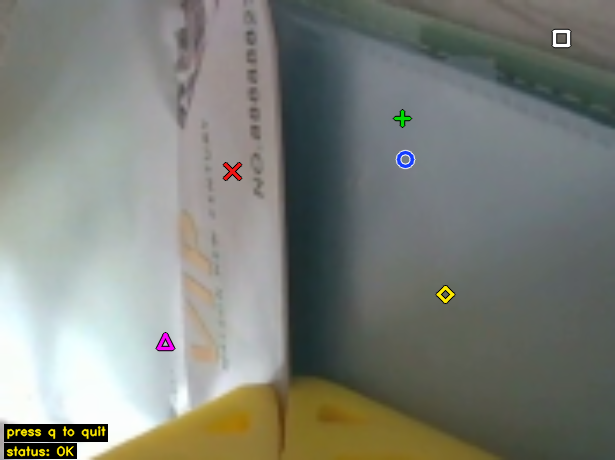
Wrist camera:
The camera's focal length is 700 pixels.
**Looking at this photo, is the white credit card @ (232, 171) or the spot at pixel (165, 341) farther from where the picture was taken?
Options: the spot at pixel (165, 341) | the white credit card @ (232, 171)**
the spot at pixel (165, 341)

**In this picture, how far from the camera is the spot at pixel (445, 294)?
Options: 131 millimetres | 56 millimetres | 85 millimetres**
85 millimetres

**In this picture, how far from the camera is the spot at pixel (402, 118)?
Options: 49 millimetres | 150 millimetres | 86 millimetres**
86 millimetres

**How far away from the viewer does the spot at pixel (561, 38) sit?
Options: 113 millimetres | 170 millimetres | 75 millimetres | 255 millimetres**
75 millimetres

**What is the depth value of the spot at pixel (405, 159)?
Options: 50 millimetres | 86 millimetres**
86 millimetres

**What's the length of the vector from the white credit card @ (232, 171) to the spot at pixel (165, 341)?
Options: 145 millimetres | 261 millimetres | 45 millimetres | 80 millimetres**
45 millimetres

